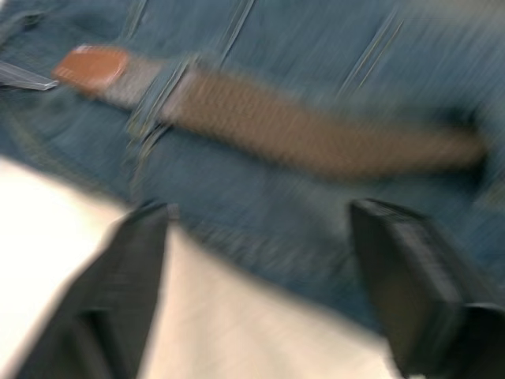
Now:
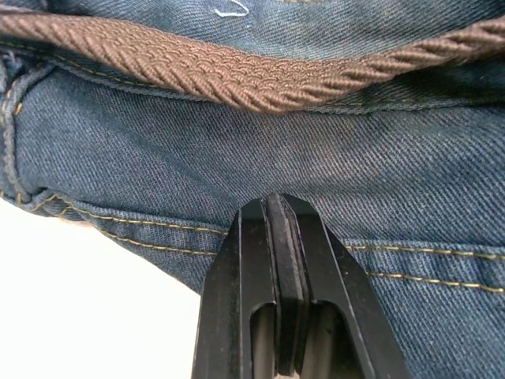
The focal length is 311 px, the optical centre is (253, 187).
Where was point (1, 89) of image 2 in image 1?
[137, 128]
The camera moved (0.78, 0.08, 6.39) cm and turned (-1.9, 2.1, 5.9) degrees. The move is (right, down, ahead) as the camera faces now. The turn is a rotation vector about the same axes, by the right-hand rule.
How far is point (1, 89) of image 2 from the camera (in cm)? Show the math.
Match in image 1: (137, 128)
Lens distortion: small
With the camera's turn undone = (137, 128) rotated by (1.9, -2.1, -5.9) degrees = (117, 129)
Disparity in x = 117 - 1 = 116 px
Pixels from centre = 117 - 253 = -136 px
Depth = (focal length * move right - pixels from centre * move ahead) / disparity = (311 * 0.78 - (-136) * 6.39) / 116 = (242.58 - (-869.04)) / 116 = 1111.62 / 116 = 9.6 cm
